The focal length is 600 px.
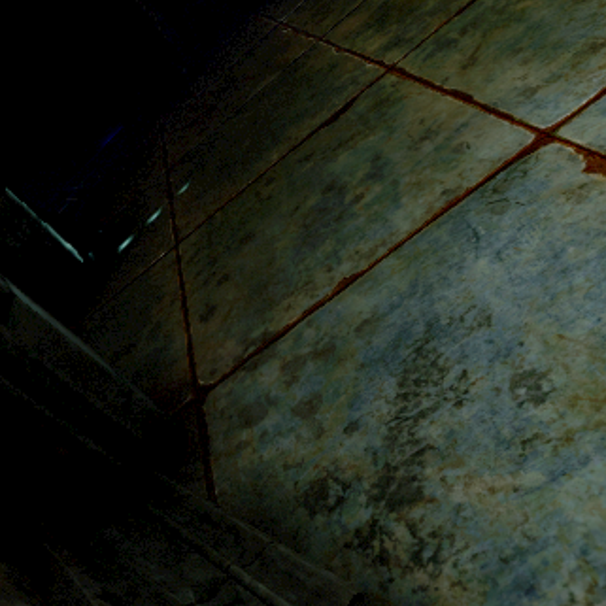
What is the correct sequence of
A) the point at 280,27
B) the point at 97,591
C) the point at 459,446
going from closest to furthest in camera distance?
the point at 97,591 → the point at 459,446 → the point at 280,27

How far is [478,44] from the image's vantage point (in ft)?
7.07

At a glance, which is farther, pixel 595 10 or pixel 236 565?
pixel 595 10

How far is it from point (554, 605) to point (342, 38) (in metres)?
2.98

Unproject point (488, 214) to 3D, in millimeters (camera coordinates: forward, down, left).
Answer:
(1463, -200, -431)

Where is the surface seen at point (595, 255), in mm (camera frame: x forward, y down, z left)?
(1174, -82, -548)

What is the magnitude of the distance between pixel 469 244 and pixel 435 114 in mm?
727

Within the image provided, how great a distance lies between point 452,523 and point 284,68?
308 cm

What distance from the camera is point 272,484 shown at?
1.25 m

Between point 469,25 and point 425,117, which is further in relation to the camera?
point 469,25

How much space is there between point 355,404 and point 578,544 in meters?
0.54

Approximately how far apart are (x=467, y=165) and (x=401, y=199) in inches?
7.7

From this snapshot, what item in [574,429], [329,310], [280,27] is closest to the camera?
[574,429]

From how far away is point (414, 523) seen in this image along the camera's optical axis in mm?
988

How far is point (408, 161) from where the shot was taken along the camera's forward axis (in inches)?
74.0

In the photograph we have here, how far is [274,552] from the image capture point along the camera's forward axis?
0.98 m

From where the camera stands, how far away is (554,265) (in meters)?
1.22

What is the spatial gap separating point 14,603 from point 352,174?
171 cm

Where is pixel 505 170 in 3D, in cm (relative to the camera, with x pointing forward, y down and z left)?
(154, -32, -49)

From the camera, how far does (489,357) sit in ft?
3.77

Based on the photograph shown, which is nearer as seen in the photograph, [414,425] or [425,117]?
[414,425]

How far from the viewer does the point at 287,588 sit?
903 millimetres

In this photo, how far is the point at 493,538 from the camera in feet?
2.93
